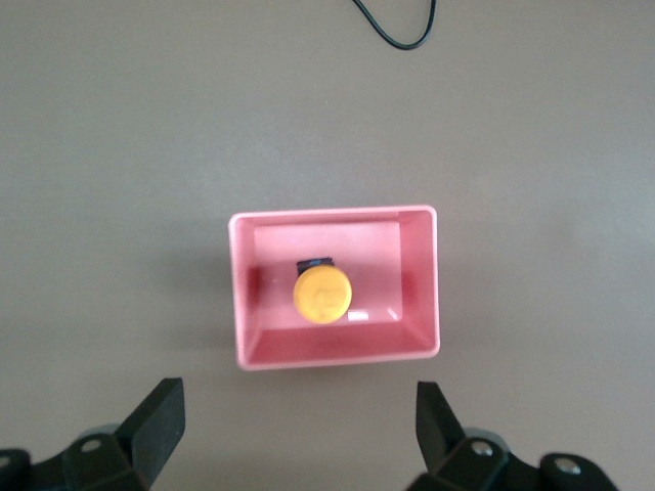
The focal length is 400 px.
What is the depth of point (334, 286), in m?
0.264
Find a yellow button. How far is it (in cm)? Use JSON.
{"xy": [321, 291], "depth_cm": 26.3}
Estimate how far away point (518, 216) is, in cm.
35.6
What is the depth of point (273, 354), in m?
0.292
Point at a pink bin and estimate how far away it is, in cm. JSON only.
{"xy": [383, 246], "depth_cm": 34.6}
